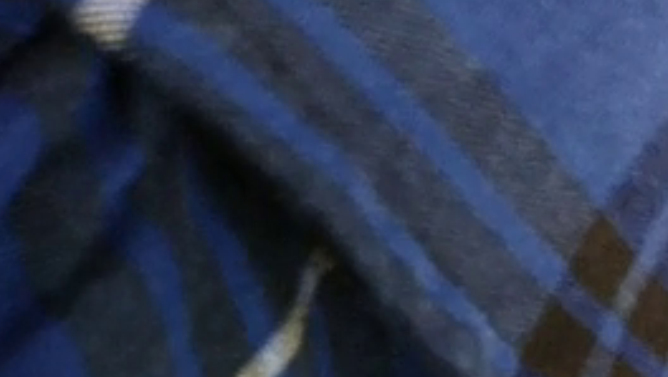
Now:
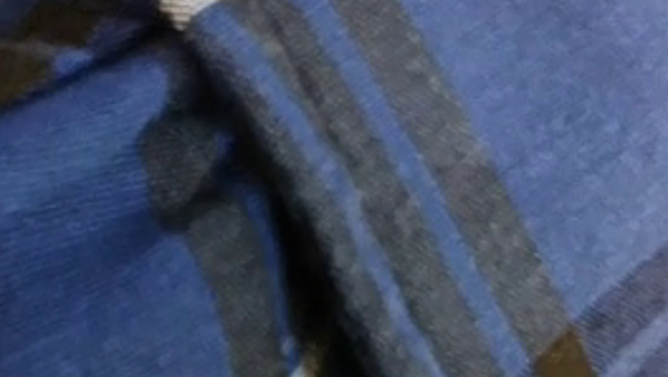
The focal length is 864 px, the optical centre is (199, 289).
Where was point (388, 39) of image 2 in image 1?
moved
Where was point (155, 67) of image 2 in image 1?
moved
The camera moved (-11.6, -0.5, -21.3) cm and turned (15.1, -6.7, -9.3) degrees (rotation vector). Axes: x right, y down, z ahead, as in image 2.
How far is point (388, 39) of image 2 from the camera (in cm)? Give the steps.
Same point in image 1: it moved, so can't triangulate
Depth by eye ≈ 8.8 cm
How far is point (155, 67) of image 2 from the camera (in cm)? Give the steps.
Same point in image 1: it moved, so can't triangulate
Depth by eye ≈ 8.6 cm
